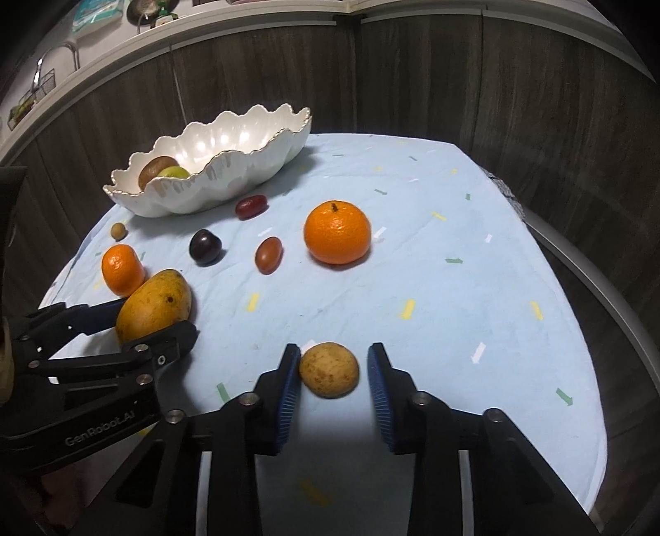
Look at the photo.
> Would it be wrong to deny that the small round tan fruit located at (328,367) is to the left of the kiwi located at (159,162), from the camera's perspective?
No
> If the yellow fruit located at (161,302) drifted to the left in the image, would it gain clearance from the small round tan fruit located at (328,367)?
Yes
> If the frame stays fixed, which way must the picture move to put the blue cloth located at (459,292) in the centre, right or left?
Left
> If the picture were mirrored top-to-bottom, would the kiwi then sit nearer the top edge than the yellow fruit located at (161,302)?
No
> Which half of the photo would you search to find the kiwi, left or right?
Left
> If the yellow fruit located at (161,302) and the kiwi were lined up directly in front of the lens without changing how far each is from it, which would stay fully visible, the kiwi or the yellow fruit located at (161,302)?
The yellow fruit
